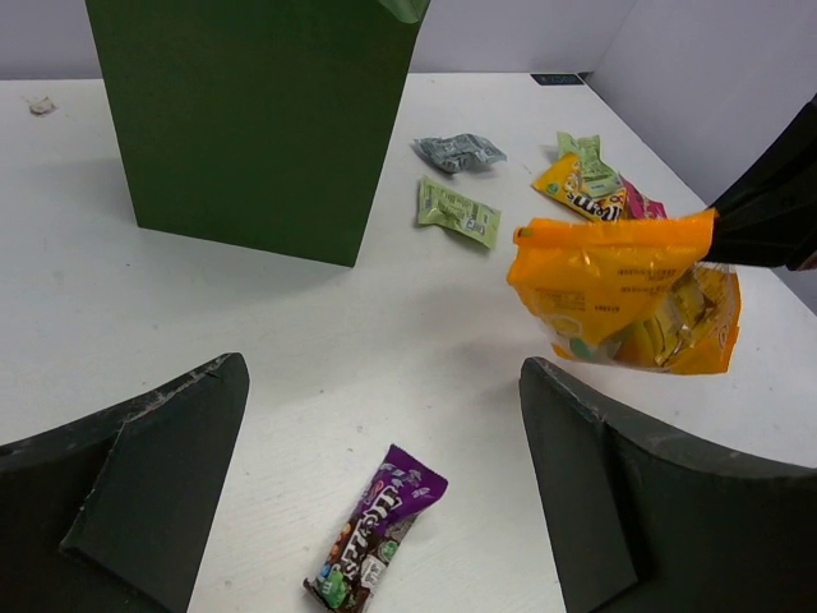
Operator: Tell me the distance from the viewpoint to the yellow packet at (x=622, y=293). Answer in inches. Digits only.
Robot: 13.3
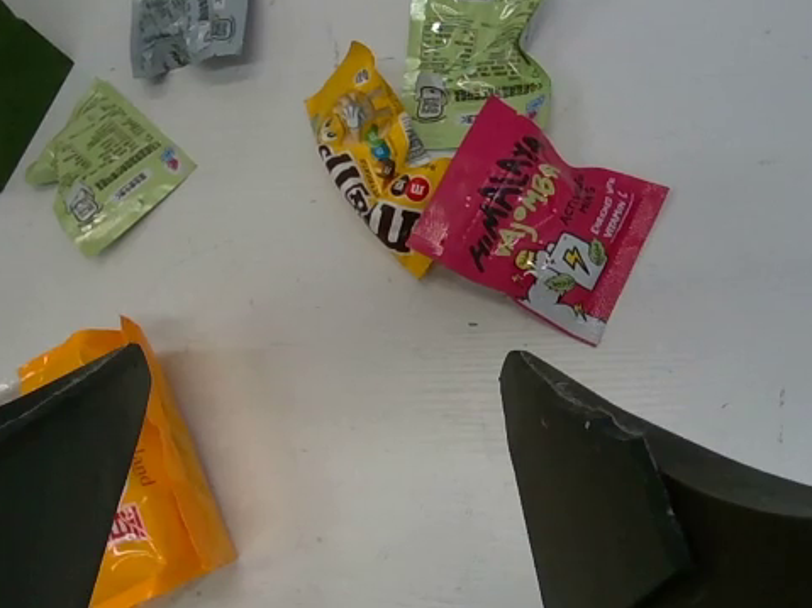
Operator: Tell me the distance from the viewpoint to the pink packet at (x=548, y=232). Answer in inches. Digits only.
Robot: 12.8
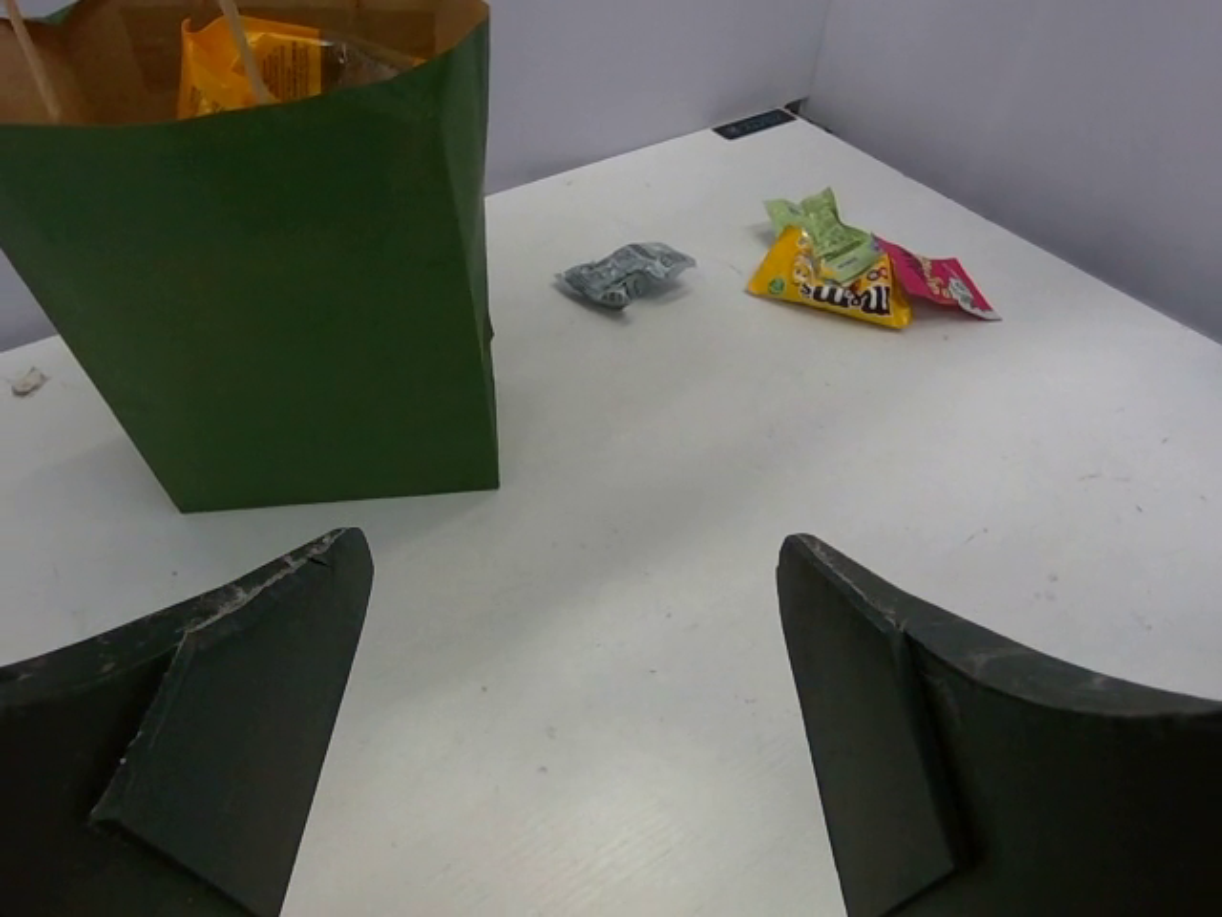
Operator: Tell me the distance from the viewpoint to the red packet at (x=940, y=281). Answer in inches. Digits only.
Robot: 25.5
